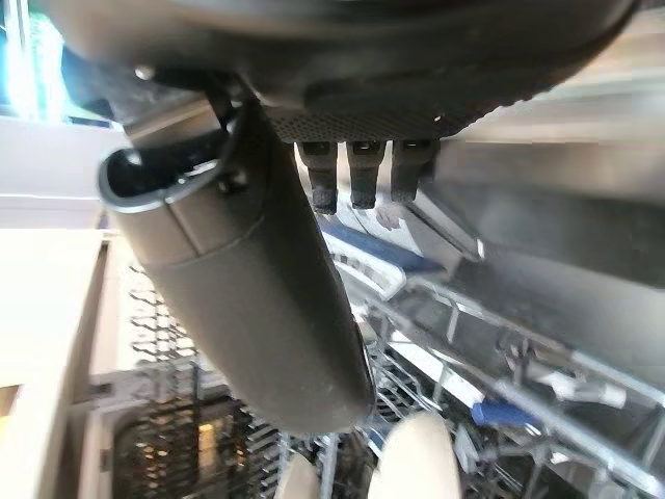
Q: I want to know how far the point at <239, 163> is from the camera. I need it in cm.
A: Approx. 5.4 cm
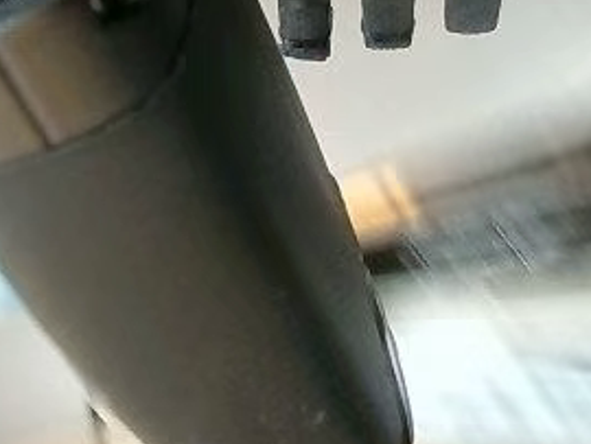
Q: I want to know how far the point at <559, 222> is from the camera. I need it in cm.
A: Approx. 19.2 cm
